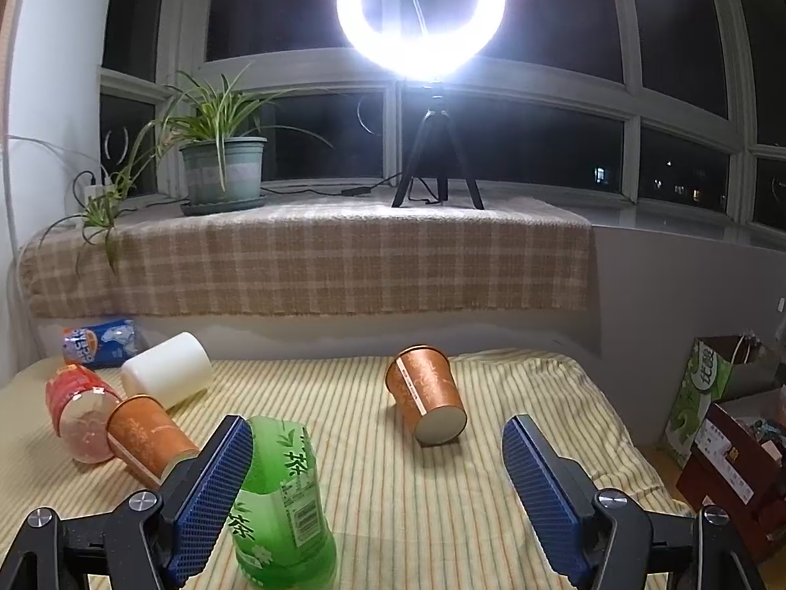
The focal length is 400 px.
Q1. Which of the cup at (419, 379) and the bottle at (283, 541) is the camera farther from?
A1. It's the cup.

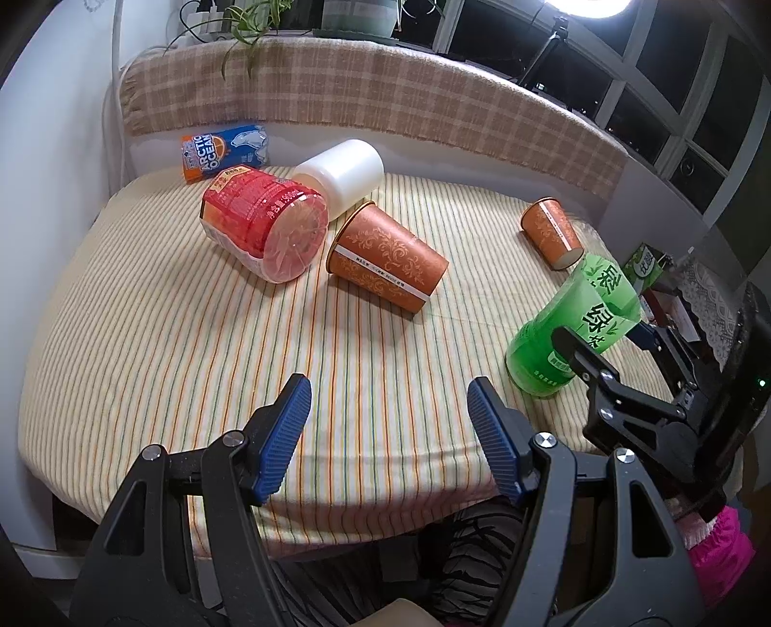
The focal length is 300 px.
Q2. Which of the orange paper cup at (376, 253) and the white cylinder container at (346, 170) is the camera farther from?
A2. It's the white cylinder container.

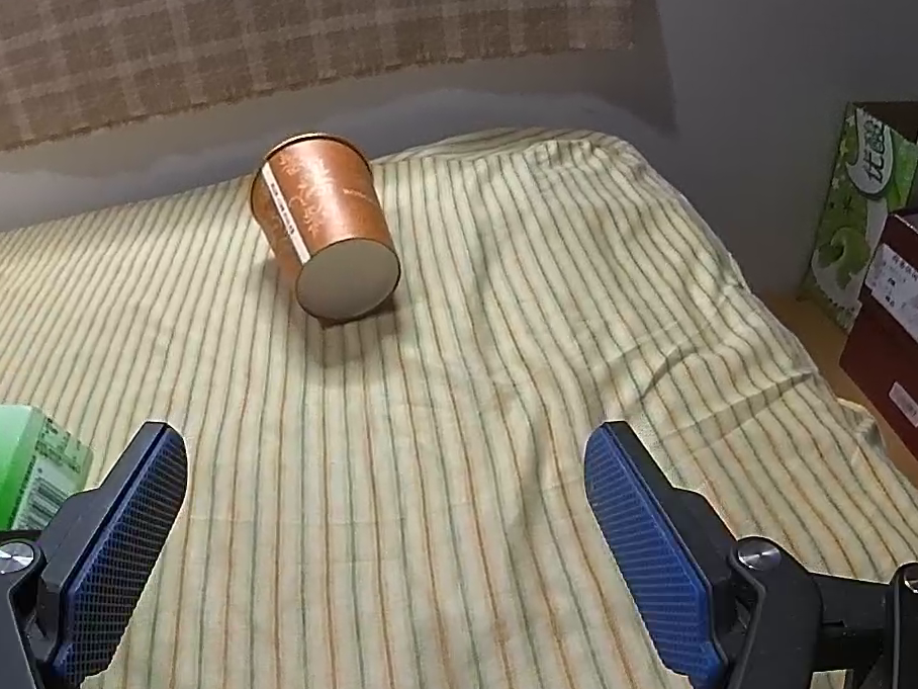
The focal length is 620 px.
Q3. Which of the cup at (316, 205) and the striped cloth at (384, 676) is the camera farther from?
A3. It's the cup.

